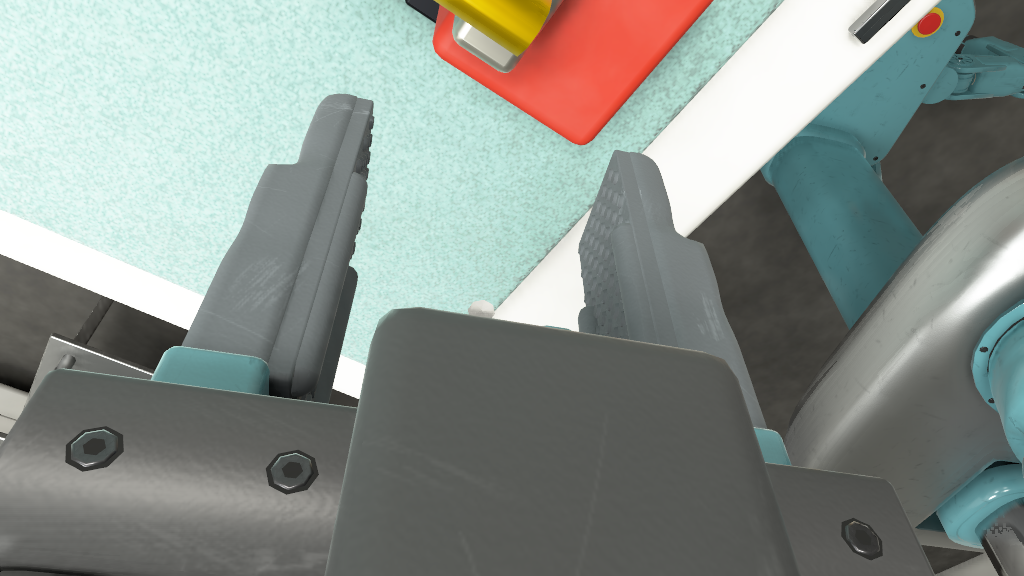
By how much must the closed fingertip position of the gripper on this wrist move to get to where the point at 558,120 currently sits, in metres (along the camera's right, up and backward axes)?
(0.040, 0.097, -0.351)

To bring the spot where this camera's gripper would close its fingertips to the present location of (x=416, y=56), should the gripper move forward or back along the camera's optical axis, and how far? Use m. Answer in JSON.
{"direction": "forward", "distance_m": 0.442}

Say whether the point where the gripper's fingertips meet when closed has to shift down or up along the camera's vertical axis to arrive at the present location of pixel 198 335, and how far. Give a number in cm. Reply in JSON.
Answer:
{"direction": "down", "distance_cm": 3.1}

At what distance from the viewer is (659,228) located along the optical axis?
0.130 meters

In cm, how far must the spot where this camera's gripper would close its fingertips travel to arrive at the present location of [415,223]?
56.8

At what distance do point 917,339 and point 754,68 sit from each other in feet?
0.900

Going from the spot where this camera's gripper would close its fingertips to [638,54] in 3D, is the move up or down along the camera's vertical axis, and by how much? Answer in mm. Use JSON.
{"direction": "up", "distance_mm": 135}

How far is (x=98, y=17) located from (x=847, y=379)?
2.384ft

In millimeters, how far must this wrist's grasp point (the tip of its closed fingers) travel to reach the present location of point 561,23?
342

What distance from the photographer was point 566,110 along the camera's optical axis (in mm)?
502

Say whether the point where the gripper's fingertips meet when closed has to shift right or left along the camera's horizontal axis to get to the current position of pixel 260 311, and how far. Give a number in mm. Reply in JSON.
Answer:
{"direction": "left", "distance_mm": 27}

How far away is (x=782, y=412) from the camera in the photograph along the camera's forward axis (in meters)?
2.149

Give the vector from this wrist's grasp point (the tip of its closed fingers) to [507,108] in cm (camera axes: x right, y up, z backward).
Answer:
(0.2, 13.8, -47.5)

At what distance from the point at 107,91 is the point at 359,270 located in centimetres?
28.4

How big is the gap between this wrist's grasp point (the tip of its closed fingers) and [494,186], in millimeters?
535

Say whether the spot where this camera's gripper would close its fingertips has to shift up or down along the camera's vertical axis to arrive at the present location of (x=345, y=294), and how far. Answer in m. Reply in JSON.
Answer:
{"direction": "down", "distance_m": 0.026}

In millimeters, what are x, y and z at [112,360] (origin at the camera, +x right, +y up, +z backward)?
(-871, -158, -1519)

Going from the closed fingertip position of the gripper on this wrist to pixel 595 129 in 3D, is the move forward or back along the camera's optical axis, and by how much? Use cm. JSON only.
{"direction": "forward", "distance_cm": 35.7}

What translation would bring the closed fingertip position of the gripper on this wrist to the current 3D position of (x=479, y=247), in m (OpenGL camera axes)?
(-0.028, 0.018, -0.580)

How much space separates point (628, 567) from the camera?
0.043 meters
